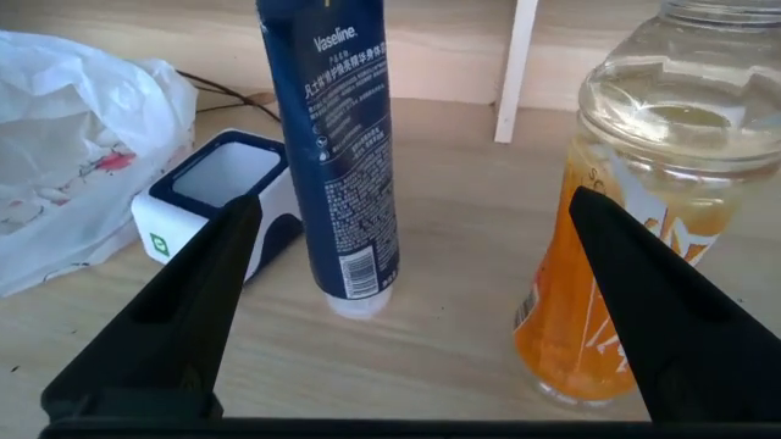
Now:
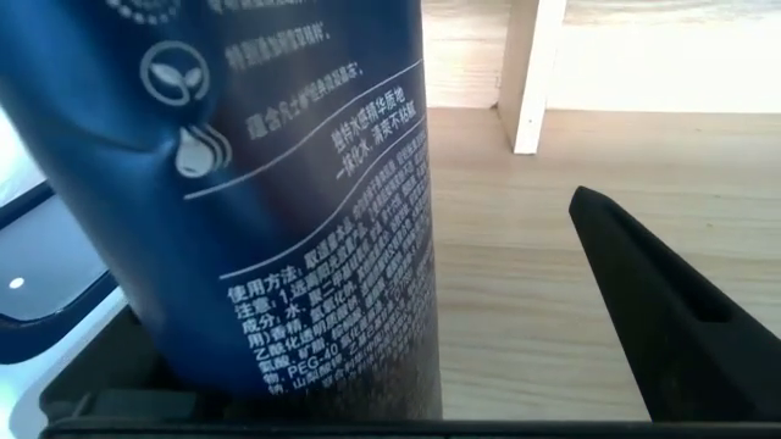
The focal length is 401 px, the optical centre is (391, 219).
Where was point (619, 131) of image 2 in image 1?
[576, 129]
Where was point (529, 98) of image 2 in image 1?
[507, 103]
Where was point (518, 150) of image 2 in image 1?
[496, 140]
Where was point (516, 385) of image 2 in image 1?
[450, 270]
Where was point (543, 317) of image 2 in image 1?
[476, 241]
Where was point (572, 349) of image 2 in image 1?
[487, 256]
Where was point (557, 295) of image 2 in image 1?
[488, 230]
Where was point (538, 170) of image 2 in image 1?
[506, 154]
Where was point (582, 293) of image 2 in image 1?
[504, 230]
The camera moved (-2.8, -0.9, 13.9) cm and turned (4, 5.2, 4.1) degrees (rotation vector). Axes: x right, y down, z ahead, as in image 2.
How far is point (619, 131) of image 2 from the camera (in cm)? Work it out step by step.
Same point in image 1: (576, 129)
Lens distortion: small
Without the rotation = (576, 129) rotated by (-4, -5.2, -4.1) degrees = (526, 150)
Disparity in x = 526 − 619 = -93 px
Pixels from centre = 526 − 391 = 135 px
Depth = (focal length × move right − pixels from centre × move ahead) / disparity = (401 × (-2.8) − 135 × 13.9) / (-93) = (-1122.8 − 1876.5) / (-93) = -2999.3 / (-93) = 32.3 cm
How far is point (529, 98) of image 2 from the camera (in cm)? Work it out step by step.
Same point in image 1: (507, 103)
Lens distortion: small
Without the rotation = (507, 103) rotated by (-4, -5.2, -4.1) degrees = (460, 128)
Disparity in x = 460 − 529 = -69 px
Pixels from centre = 460 − 391 = 69 px
Depth = (focal length × move right − pixels from centre × move ahead) / disparity = (401 × (-2.8) − 69 × 13.9) / (-69) = (-1122.8 − 959.1) / (-69) = -2081.9 / (-69) = 30.2 cm
